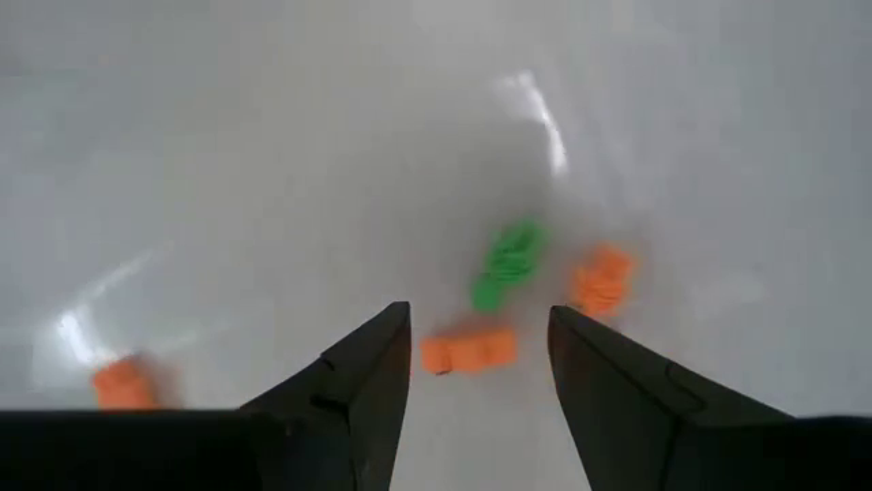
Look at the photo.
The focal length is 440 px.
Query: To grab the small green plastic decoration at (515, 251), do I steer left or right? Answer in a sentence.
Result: To center on the small green plastic decoration at (515, 251), the arm must translate right.
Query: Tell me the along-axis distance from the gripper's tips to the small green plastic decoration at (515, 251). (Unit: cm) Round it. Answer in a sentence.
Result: Looking down the gripper's axis, the fingertips are behind the small green plastic decoration at (515, 251) by 5 centimetres.
